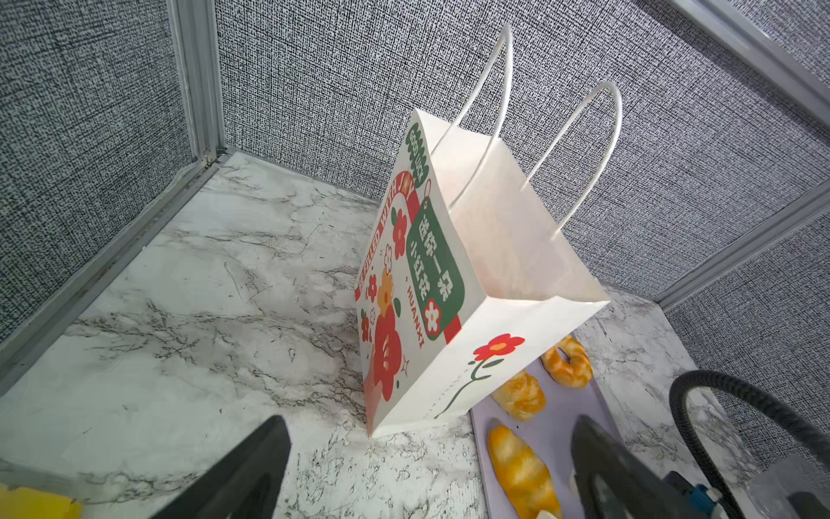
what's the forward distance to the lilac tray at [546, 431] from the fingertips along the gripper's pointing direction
21.1 centimeters

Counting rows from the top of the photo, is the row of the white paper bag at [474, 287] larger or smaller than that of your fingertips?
smaller

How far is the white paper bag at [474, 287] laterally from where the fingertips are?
2.9 centimeters to the right

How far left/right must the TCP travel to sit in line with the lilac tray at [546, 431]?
17.7 centimeters to the right

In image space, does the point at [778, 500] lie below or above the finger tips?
below

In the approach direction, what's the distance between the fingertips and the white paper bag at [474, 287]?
8.2 centimeters

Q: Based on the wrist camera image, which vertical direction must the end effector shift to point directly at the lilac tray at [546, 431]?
down

